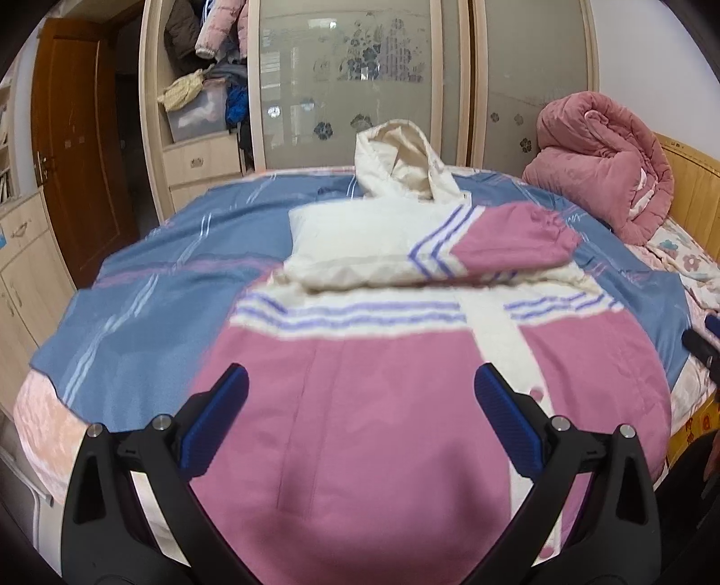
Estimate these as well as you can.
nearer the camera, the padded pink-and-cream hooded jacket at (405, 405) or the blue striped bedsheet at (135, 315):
The padded pink-and-cream hooded jacket
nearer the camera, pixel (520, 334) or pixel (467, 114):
Pixel (520, 334)
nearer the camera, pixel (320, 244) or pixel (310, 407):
Pixel (310, 407)
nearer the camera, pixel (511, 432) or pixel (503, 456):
Pixel (511, 432)
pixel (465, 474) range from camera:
14.9 cm
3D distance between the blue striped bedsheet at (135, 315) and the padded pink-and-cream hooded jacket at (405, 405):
35.0 cm
